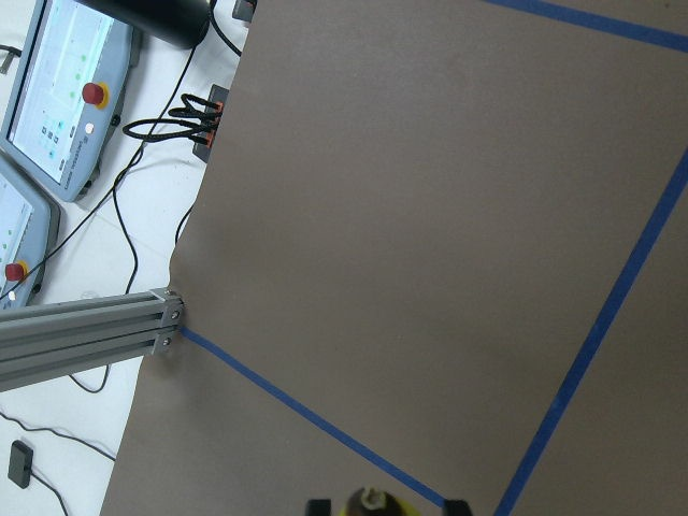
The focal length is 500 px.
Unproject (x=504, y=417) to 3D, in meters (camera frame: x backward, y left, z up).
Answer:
(-0.396, -0.128, -0.129)

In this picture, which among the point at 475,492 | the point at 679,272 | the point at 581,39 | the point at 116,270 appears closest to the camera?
the point at 679,272

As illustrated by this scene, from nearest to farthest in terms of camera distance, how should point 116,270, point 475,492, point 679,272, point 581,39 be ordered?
point 679,272 → point 581,39 → point 475,492 → point 116,270

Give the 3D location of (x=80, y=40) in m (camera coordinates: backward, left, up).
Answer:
(-0.721, 0.385, 0.315)

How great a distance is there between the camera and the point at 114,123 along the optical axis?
0.721 m

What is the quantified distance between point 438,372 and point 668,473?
0.174m

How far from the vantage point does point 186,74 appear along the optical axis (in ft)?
2.185

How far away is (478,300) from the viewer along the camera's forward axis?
15.83 inches

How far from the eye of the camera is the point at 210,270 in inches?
20.73

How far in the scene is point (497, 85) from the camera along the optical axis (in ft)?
1.277

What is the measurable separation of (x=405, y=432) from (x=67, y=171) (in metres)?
0.634

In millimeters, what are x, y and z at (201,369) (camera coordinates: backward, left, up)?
(-537, 155, -123)

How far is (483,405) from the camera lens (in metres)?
0.404

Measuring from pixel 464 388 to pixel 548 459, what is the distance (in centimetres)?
8.0

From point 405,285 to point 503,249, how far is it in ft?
0.287

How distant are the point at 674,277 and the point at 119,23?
71.5 cm

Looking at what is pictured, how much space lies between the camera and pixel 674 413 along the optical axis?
344 mm

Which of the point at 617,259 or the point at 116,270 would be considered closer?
the point at 617,259

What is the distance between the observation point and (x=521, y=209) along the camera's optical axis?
0.385 metres

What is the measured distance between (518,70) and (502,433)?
0.286 m

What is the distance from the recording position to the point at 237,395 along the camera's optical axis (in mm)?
518

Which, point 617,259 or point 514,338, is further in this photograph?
point 514,338

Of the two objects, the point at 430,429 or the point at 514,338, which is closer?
the point at 514,338
